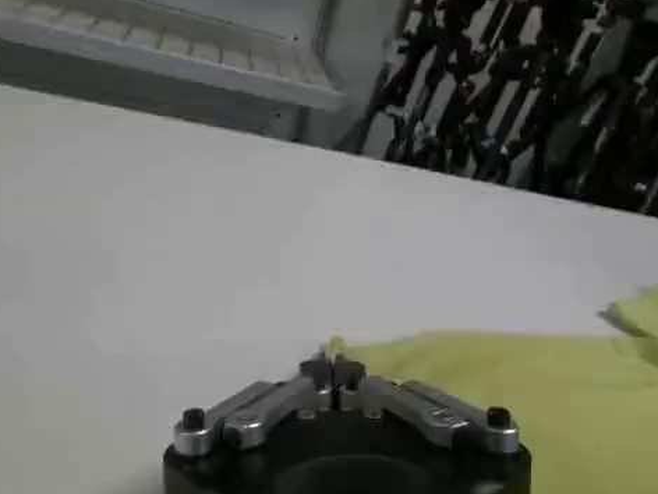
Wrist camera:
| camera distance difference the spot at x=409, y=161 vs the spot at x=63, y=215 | 87.0 centimetres |
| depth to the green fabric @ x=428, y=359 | 25.8 centimetres |
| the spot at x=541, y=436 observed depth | 23.5 centimetres |
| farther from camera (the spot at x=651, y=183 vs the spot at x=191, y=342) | the spot at x=651, y=183 |
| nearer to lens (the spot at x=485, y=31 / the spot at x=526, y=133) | the spot at x=485, y=31 |
